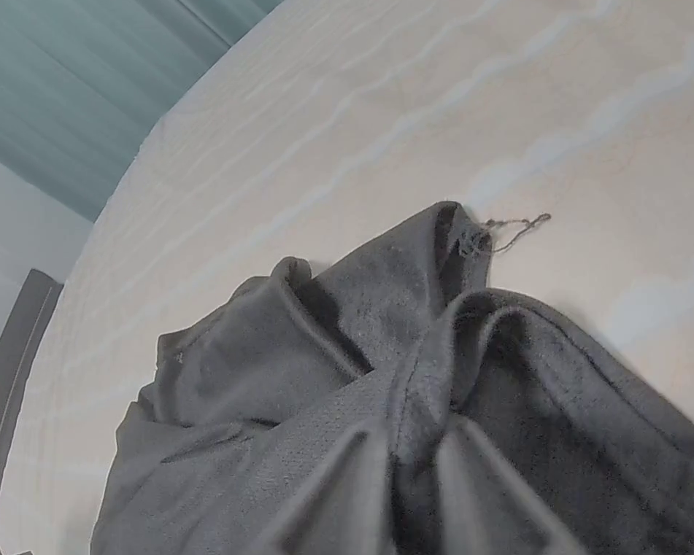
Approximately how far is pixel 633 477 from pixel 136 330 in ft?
1.38

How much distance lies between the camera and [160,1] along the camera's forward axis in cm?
123.1

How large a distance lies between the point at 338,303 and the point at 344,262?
0.71 inches

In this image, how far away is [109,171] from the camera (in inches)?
78.88

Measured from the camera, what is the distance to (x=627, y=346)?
0.09 metres

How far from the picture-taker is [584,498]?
0.245ft

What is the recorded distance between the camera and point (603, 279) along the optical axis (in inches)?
4.02

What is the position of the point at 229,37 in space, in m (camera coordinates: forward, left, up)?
(1.378, 0.524, 0.981)

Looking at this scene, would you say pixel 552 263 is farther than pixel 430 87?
No

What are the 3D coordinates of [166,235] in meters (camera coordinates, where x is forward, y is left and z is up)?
(0.448, 0.222, 0.046)

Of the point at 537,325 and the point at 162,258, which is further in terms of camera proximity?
the point at 162,258

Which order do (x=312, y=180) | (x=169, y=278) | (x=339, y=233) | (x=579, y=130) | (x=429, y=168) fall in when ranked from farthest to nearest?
(x=169, y=278) > (x=312, y=180) > (x=339, y=233) > (x=429, y=168) > (x=579, y=130)

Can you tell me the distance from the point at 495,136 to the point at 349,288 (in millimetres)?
97

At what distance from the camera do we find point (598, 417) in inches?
3.20

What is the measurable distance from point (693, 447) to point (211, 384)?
20.8cm

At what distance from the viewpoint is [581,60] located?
13.8 centimetres

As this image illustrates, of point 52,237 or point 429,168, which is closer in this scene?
point 429,168

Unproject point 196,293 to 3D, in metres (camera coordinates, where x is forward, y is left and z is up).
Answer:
(0.306, 0.123, -0.015)

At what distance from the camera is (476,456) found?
0.07 m

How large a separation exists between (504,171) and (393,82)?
14.1 centimetres

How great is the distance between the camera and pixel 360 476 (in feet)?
0.24

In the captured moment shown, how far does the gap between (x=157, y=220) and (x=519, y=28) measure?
20.06 inches

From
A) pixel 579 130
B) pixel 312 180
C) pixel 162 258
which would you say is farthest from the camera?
pixel 162 258
